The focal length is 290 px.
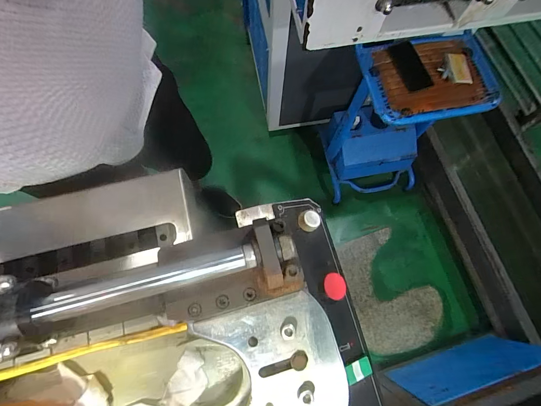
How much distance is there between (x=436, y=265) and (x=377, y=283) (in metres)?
0.252

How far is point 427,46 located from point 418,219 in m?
0.681

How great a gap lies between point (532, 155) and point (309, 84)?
33.30 inches

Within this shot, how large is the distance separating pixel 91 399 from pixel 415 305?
117.1 centimetres

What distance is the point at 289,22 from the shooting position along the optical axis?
792mm

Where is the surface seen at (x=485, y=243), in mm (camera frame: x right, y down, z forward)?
(755, 142, 1029)

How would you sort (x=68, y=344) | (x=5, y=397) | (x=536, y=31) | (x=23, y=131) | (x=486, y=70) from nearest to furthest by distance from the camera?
(x=23, y=131), (x=68, y=344), (x=5, y=397), (x=536, y=31), (x=486, y=70)

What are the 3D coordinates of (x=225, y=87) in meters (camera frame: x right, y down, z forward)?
(-0.223, -0.568, 1.437)

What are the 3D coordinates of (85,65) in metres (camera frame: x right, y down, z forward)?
(-0.194, -0.145, 0.307)

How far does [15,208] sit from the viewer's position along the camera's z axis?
1.223ft

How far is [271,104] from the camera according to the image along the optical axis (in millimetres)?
1137

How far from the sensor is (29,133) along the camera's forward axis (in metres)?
0.283

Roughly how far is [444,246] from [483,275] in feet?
0.553

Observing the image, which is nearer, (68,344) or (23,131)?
(23,131)

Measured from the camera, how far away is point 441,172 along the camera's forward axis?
1126 millimetres

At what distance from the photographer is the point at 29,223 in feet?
1.211

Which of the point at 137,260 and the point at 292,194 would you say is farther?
the point at 292,194

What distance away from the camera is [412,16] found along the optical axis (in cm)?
53.9

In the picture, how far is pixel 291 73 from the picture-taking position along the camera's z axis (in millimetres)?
986

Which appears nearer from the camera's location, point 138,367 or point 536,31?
point 138,367

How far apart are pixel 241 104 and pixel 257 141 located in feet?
0.668

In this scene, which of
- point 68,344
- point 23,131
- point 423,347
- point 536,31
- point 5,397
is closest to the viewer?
point 23,131

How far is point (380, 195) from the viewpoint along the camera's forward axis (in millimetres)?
1253
